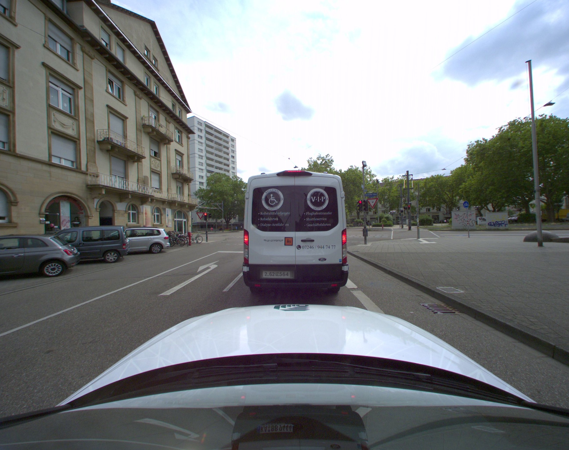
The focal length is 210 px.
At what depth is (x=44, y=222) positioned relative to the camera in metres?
12.6

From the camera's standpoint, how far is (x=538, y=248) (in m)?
8.43

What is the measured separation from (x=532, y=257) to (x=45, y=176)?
23.5m

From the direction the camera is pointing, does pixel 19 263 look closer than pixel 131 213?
Yes

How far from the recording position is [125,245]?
1073cm

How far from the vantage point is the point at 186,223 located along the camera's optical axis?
99.2 feet

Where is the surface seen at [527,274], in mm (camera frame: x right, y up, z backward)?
(5575, -1169, -4960)

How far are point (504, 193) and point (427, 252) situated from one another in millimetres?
47786

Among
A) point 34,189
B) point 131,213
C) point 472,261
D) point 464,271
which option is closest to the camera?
point 464,271

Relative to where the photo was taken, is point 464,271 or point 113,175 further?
point 113,175

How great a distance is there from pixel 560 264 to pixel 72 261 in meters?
15.7

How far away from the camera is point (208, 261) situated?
31.3ft

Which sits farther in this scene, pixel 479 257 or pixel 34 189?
pixel 34 189

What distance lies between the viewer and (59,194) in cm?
1351

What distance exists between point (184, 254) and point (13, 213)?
8723mm

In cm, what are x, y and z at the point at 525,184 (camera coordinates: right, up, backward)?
(5026, 820, -4510)

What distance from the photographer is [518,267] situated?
18.6 ft

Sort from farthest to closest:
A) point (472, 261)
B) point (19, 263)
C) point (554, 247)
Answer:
point (554, 247) → point (19, 263) → point (472, 261)

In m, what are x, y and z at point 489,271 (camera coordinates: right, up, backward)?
(5.18, -1.21, -5.47)

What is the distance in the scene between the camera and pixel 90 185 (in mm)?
15345

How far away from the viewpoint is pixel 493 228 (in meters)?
22.4

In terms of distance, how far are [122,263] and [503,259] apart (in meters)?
15.3

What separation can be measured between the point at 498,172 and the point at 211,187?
7672 centimetres
